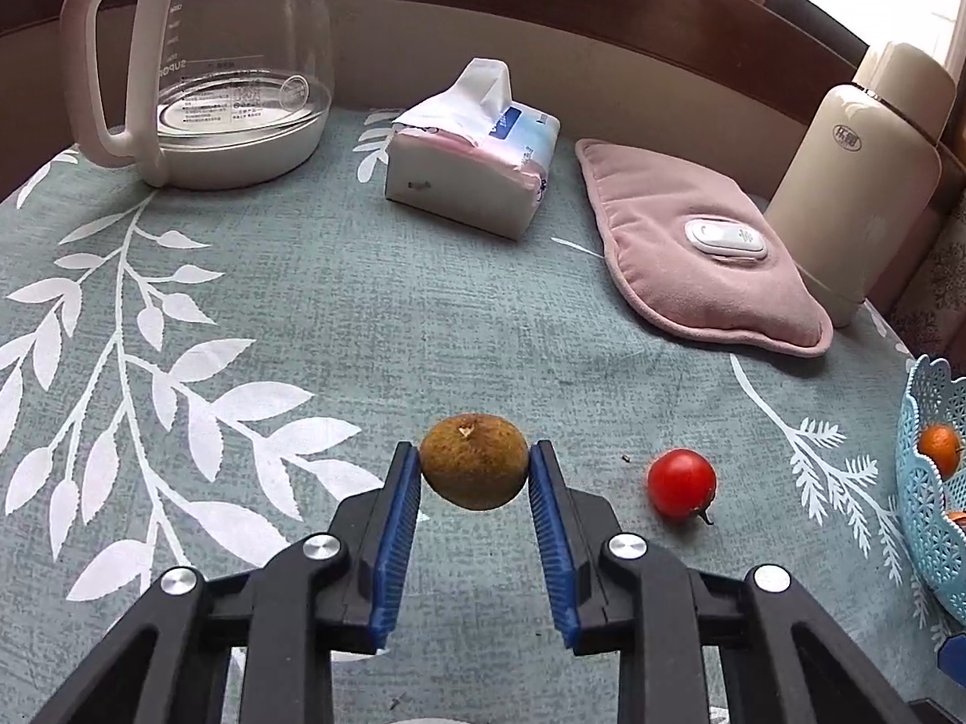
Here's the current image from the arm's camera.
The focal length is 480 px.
(1) Left or right: which way does the cream thermos travel to reach the tissue pack in this shot?
Solution: left
(2) Quick one: is the cream thermos closer to the lens than the brown kiwi, or farther?
Solution: farther
(3) From the brown kiwi, is the cream thermos down or up in the frame?
Solution: up
(4) Is the brown kiwi more than 0.05 m wide?
Solution: No
(5) Seen from the wrist camera, is moving the red cherry tomato located at (680, 482) toward the cream thermos a move to the right or to the left?
Solution: right
(6) The brown kiwi stays where it is. Does the cream thermos need to be moved left or right to reach it?
Solution: left
(7) Toward the red cherry tomato located at (680, 482), does the tissue pack need to move up or down in the image?
Solution: down
